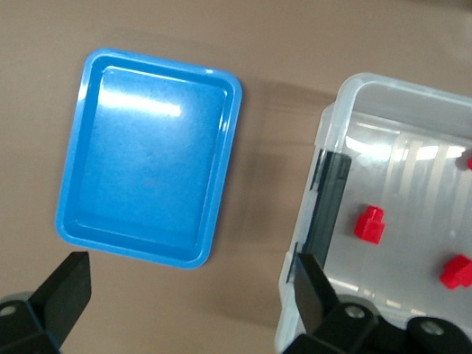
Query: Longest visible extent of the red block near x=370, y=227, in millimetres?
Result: 58 millimeters
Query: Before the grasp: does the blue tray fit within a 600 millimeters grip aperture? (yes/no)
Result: Yes
